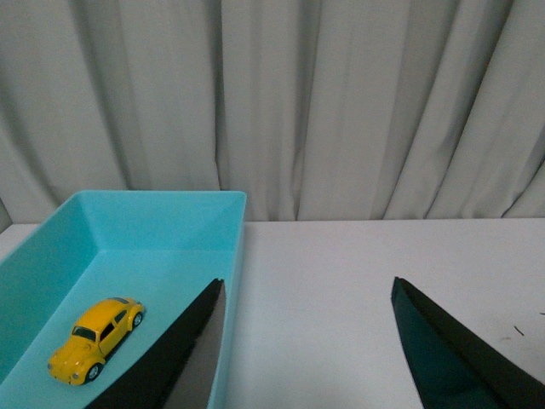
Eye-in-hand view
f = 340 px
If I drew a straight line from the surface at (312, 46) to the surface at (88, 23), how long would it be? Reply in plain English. A string stretched from the surface at (312, 46) to the surface at (88, 23) would measure 28.4 centimetres.
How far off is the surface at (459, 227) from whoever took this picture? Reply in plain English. The z-distance from the camera to the surface at (459, 227) is 59.0 centimetres.
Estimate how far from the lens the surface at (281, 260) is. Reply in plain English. The distance from the camera to the surface at (281, 260) is 50.8 centimetres.
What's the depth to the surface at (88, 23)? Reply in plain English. The depth at the surface at (88, 23) is 42.0 centimetres.
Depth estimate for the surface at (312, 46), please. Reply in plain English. From where the picture was taken, the surface at (312, 46) is about 45.1 centimetres away.
